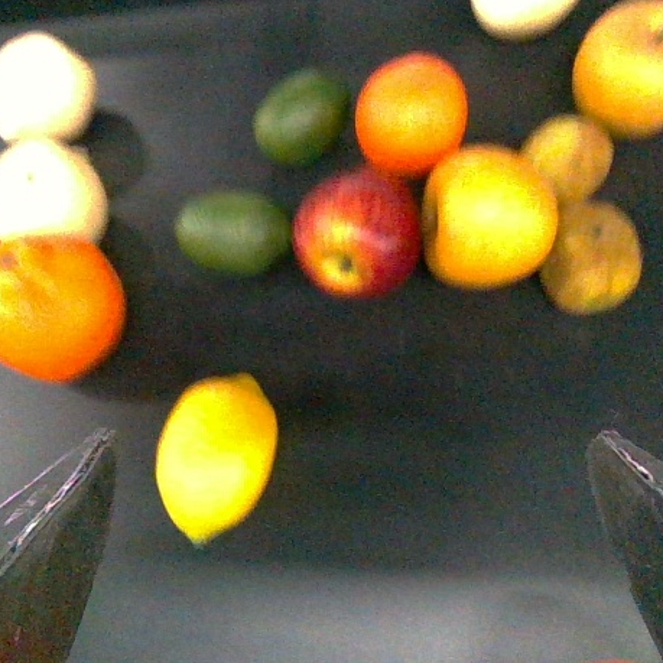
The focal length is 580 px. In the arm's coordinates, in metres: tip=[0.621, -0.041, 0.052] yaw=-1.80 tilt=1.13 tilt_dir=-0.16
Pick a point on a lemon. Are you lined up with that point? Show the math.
Lemon: at (217, 454)
Spot straight below the gripper: (378, 631)
Offset right in the image: about -0.077 m
Offset up in the image: about 0.076 m
Image right, in the arm's axes = (cos(yaw), sin(yaw)) = (cos(-1.80), sin(-1.80)) = (-0.227, -0.974)
Image up, in the arm's axes = (-sin(yaw), cos(yaw)) = (0.974, -0.227)
Move = offset right * image right + offset up * image up = -0.077 * (-0.227, -0.974) + 0.076 * (0.974, -0.227) = (0.092, 0.058) m
Goal = tip + move = (0.621, -0.041) + (0.092, 0.058) = (0.713, 0.017) m
Distance to move = sqrt(0.092^2 + 0.058^2) = 0.109 m
Lined up (within 0.02 m)? 0.109 >= 0.02, so no
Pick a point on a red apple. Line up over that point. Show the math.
Red apple: at (358, 230)
Spot straight below the gripper: (378, 631)
Offset right in the image: about 0.004 m
Offset up in the image: about 0.204 m
Image right, in the arm's axes = (cos(yaw), sin(yaw)) = (cos(-1.80), sin(-1.80)) = (-0.227, -0.974)
Image up, in the arm's axes = (-sin(yaw), cos(yaw)) = (0.974, -0.227)
Move = offset right * image right + offset up * image up = 0.004 * (-0.227, -0.974) + 0.204 * (0.974, -0.227) = (0.198, -0.050) m
Goal = tip + move = (0.621, -0.041) + (0.198, -0.050) = (0.819, -0.091) m
Distance to move = sqrt(0.198^2 + (-0.050)^2) = 0.204 m
Lined up before the move (within 0.02 m)? 0.204 >= 0.02, so no
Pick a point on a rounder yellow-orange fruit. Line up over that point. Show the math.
Rounder yellow-orange fruit: at (488, 215)
Spot straight below the gripper: (378, 631)
Offset right in the image: about 0.080 m
Offset up in the image: about 0.206 m
Image right, in the arm's axes = (cos(yaw), sin(yaw)) = (cos(-1.80), sin(-1.80)) = (-0.227, -0.974)
Image up, in the arm's axes = (-sin(yaw), cos(yaw)) = (0.974, -0.227)
Move = offset right * image right + offset up * image up = 0.080 * (-0.227, -0.974) + 0.206 * (0.974, -0.227) = (0.182, -0.125) m
Goal = tip + move = (0.621, -0.041) + (0.182, -0.125) = (0.803, -0.166) m
Distance to move = sqrt(0.182^2 + (-0.125)^2) = 0.221 m
Lined up before the move (within 0.02 m)? 0.221 >= 0.02, so no
